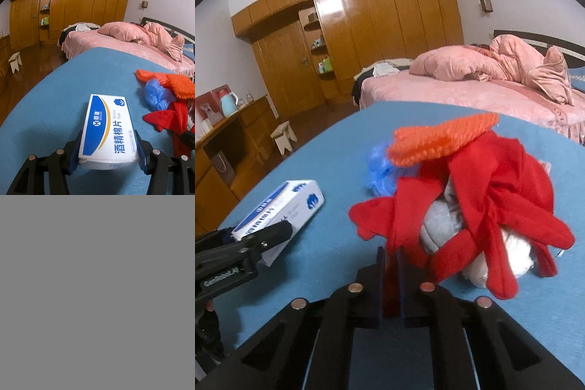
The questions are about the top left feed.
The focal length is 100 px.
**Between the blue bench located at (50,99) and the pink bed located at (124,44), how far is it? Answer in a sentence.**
Measured point to point, the pink bed located at (124,44) and the blue bench located at (50,99) are 78.0 cm apart.

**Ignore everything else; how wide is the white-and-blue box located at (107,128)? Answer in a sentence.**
A gripper closing on the white-and-blue box located at (107,128) needs an opening of about 5.4 cm.

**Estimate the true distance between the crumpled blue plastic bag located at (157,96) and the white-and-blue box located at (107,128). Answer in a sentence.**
The distance of the crumpled blue plastic bag located at (157,96) from the white-and-blue box located at (107,128) is about 13.1 cm.

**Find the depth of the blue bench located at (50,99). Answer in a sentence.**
Measured from the camera, the blue bench located at (50,99) is 17.6 cm away.

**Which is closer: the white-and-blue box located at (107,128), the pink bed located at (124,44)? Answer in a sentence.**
Measured from the camera, the closer of the white-and-blue box located at (107,128) and the pink bed located at (124,44) is the white-and-blue box.

